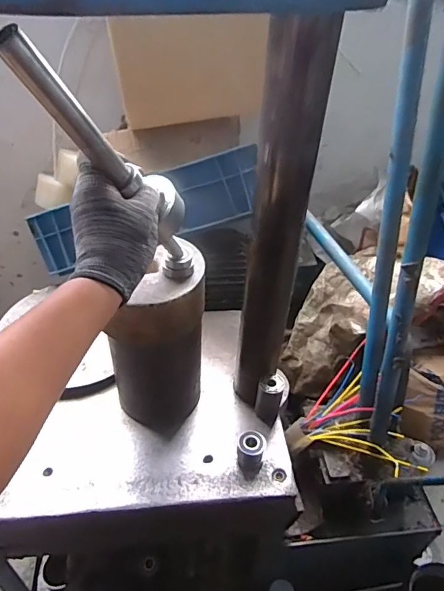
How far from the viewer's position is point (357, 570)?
0.878m

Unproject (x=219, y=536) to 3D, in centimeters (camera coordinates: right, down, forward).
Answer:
(-0.5, 48.9, 90.0)

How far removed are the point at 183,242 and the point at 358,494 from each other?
503 millimetres

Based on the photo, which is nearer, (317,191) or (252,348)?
(252,348)

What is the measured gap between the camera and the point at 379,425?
0.692 metres

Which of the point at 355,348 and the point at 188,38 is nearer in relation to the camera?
the point at 188,38

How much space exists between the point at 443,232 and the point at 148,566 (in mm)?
960

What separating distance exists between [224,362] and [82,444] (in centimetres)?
26.9

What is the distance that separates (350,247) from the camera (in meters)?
1.119

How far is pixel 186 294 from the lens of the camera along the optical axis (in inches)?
21.36

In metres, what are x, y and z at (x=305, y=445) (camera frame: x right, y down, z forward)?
(0.141, 0.253, 0.761)

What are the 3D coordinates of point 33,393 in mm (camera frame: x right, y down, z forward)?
(-146, 76, 348)

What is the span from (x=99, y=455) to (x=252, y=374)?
0.828 ft

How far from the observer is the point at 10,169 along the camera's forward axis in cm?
108.0

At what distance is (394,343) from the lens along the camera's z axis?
612mm

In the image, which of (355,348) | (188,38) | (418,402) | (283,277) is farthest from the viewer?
(418,402)

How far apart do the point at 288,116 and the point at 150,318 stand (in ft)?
0.854

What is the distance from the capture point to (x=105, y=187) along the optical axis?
43.1cm

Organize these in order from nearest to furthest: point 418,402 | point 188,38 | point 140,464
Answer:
point 140,464
point 188,38
point 418,402

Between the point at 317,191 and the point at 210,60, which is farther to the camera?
the point at 317,191

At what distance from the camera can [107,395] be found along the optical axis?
28.71 inches

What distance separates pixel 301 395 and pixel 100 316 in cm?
56.2

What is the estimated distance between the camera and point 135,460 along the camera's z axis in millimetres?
646
